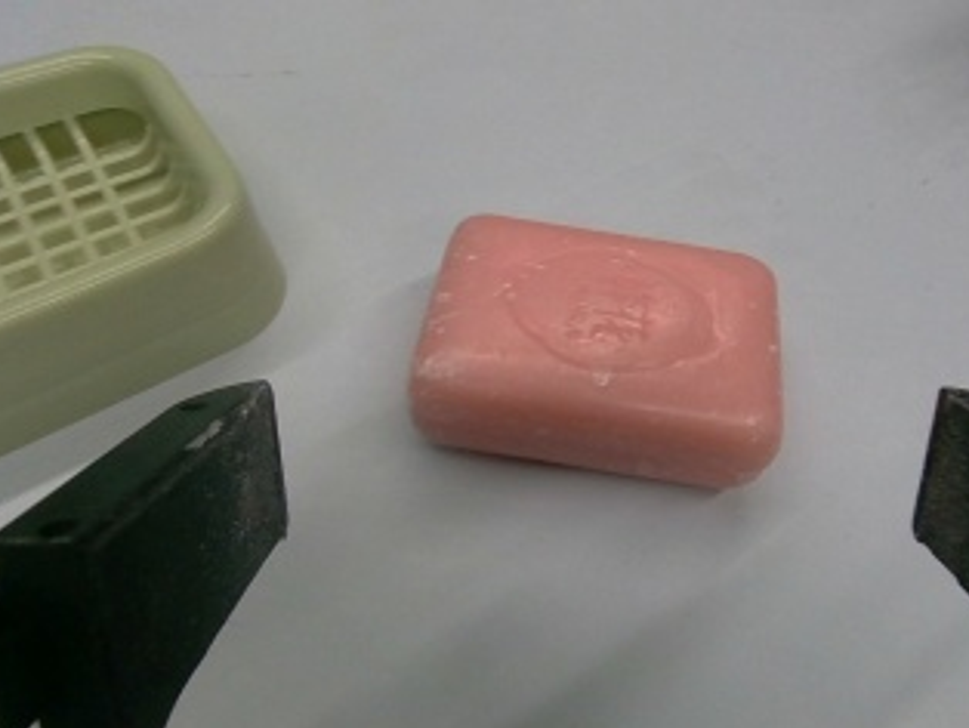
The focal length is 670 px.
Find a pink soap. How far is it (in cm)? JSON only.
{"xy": [597, 362], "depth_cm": 13.3}
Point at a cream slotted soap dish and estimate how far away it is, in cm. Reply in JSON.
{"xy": [23, 161], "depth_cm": 17.4}
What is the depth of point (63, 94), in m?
0.17
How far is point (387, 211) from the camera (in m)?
0.19
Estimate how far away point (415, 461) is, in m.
0.15
